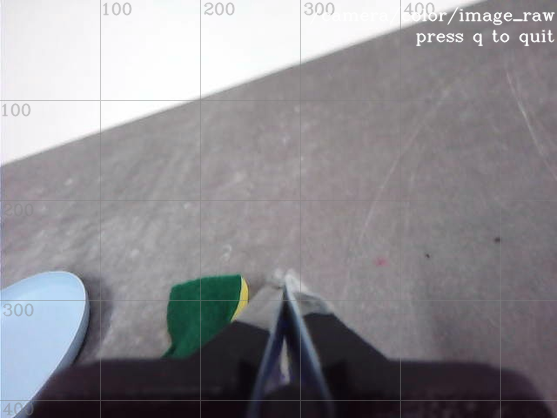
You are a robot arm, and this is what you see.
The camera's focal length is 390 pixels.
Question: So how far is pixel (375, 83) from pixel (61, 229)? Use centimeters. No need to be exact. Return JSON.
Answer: {"answer_cm": 50}

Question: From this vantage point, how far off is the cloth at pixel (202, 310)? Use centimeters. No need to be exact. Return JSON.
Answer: {"answer_cm": 31}

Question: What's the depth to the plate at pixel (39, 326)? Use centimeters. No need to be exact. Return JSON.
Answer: {"answer_cm": 41}

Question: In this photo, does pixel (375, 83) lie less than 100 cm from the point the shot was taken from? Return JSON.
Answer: {"answer": true}

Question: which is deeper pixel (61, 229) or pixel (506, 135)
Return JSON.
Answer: {"answer": "pixel (61, 229)"}

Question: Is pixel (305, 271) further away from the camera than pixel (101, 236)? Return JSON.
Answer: {"answer": false}

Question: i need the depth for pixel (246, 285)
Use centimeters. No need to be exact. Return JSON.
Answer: {"answer_cm": 34}

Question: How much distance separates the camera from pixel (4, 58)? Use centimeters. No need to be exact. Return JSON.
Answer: {"answer_cm": 76}

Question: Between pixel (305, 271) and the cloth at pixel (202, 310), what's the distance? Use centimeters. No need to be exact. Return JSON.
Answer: {"answer_cm": 10}

